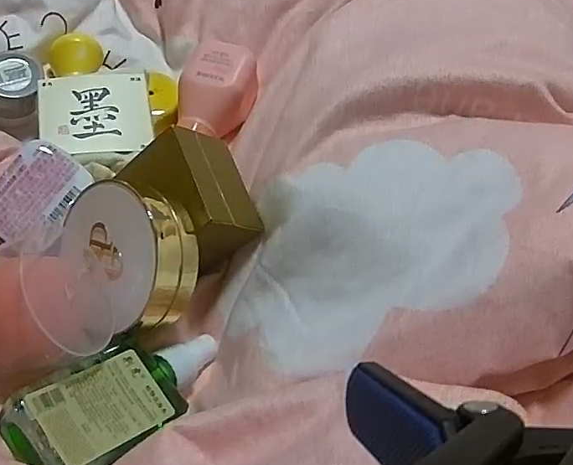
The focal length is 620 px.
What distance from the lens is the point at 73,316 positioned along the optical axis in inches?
9.97

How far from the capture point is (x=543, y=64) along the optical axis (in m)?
0.337

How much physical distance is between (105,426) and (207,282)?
0.102m

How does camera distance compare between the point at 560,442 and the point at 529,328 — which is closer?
the point at 560,442

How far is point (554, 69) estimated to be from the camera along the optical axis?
33.8cm

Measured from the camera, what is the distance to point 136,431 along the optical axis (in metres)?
0.249

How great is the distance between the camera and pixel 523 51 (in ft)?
1.119

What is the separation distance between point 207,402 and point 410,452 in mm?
188

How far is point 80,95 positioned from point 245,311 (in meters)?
0.161

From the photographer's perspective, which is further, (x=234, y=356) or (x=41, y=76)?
(x=41, y=76)

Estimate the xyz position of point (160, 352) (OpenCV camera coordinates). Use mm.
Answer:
(-58, 56, 289)

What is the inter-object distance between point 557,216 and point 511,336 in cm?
5.3

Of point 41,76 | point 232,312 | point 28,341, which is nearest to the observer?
point 28,341

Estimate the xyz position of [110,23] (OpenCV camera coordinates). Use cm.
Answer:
(-12.6, -15.6, 44.0)

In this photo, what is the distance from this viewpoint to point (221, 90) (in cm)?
37.7

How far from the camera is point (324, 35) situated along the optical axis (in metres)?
0.360

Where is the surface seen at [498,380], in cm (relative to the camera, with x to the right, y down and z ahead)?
(8.7, 5.8, 23.9)

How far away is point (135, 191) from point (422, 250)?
0.129 metres

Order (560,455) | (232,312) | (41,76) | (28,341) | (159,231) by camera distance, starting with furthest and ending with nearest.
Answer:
(41,76) > (232,312) > (159,231) > (28,341) > (560,455)

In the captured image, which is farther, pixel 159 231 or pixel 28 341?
pixel 159 231

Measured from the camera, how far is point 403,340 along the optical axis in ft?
0.805

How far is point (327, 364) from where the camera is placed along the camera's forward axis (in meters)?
0.253
